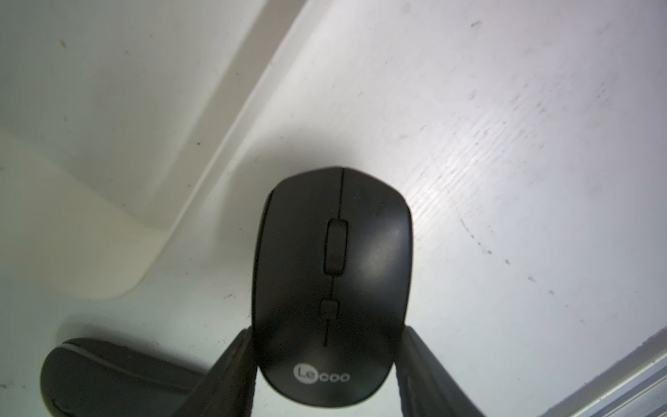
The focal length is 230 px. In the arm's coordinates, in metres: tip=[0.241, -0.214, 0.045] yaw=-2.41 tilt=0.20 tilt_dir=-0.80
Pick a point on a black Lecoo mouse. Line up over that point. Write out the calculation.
Black Lecoo mouse: pixel (334, 281)
Spot straight below the gripper: (330, 337)
Error right in the picture ≈ 0.001 m
Error up in the picture ≈ 0.025 m
Picture right, in the arm's axes = (cos(yaw), sin(yaw)) = (cos(-2.41), sin(-2.41)) = (-0.744, -0.668)
Picture up, in the arm's axes = (-sin(yaw), cos(yaw)) = (0.668, -0.744)
Move = error right × picture right + error up × picture up = 0.001 × (-0.744, -0.668) + 0.025 × (0.668, -0.744) = (0.016, -0.019) m
Target = tip + move = (0.241, -0.214) + (0.016, -0.019) = (0.257, -0.233) m
Length of the move = √(0.016² + (-0.019)²) = 0.025 m
Lined up to begin with (within 0.02 m)? 0.025 ≥ 0.02, so no
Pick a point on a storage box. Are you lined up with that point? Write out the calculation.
Storage box: pixel (82, 253)
Spot straight below the gripper: (330, 337)
Error right in the picture ≈ -0.135 m
Error up in the picture ≈ 0.018 m
Picture right, in the arm's axes = (cos(yaw), sin(yaw)) = (cos(-2.41), sin(-2.41)) = (-0.744, -0.668)
Picture up, in the arm's axes = (-sin(yaw), cos(yaw)) = (0.668, -0.744)
Move = error right × picture right + error up × picture up = -0.135 × (-0.744, -0.668) + 0.018 × (0.668, -0.744) = (0.112, 0.077) m
Target = tip + move = (0.241, -0.214) + (0.112, 0.077) = (0.353, -0.137) m
Length of the move = √(0.112² + 0.077²) = 0.136 m
Lined up (within 0.02 m)? 0.136 ≥ 0.02, so no
